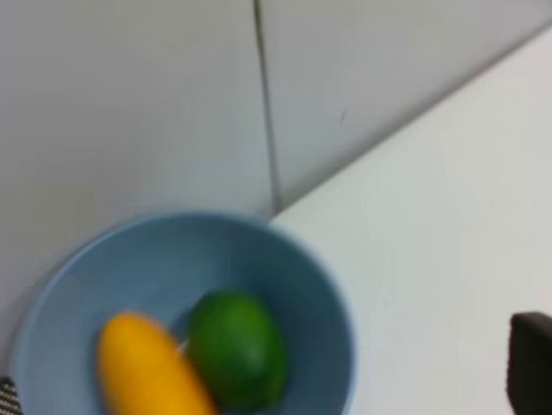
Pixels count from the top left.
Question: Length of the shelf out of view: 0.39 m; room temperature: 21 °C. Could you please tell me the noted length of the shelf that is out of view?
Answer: It is 0.39 m.

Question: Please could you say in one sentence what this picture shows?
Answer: The picture shows a blue bowl with a yellow-orange item and a green item inside, next to a plain white surface.

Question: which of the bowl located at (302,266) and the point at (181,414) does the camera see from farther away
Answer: bowl located at (302,266)

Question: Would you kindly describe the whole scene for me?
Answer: A round blue bowl holding a yellow-orange object and a green object sits towards the lower left of the view. Around it are plain white and pale grey surfaces, with a dark gap running between two of the grey panels. Dark parts show at the lower left and right edges, and the picture is rather blurry.

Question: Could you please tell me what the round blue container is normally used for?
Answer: It is normally used for holding food or other small items.

